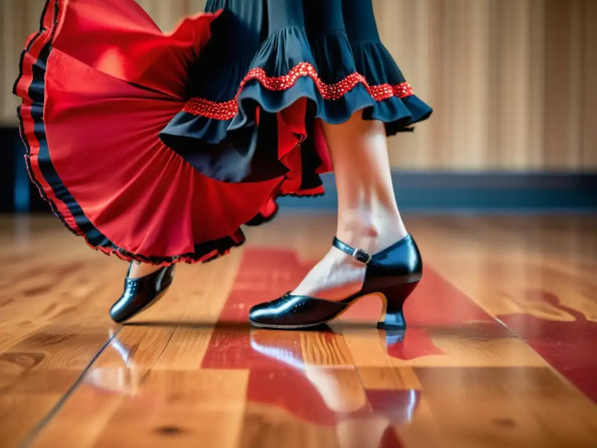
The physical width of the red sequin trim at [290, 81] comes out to 0.02 metres.
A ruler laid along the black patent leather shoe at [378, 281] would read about 0.24 metres.
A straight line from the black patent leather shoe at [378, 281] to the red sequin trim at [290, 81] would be 0.30 metres long.
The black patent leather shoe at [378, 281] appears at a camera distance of 1.39 metres.
